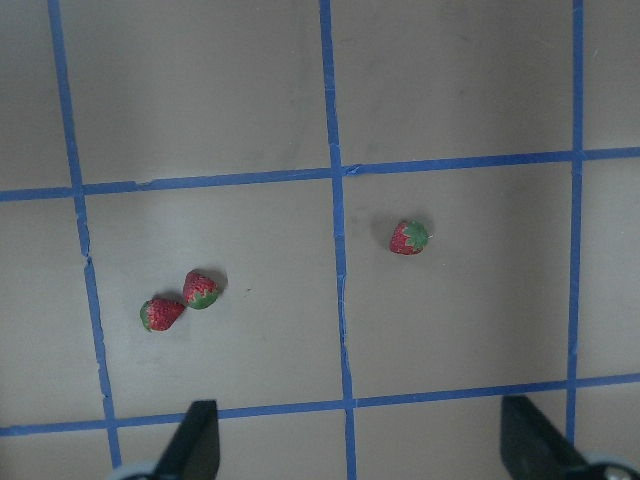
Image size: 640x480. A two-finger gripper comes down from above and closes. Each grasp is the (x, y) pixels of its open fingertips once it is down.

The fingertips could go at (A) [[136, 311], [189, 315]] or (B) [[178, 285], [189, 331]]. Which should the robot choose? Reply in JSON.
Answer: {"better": "A", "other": "slips"}

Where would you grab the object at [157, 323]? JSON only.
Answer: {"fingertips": [[161, 286], [165, 335]]}

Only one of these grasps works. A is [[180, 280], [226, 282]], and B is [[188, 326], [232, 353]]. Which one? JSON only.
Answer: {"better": "A", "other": "misses"}

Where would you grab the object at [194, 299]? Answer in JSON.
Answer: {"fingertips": [[177, 270], [225, 305]]}

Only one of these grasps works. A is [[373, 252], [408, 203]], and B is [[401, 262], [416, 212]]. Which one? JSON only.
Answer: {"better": "B", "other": "slips"}

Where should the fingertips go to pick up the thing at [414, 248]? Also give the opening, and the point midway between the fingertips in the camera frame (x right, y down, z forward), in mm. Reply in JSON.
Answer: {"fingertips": [[390, 262], [423, 212]], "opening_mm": 57, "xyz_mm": [82, -3, 449]}

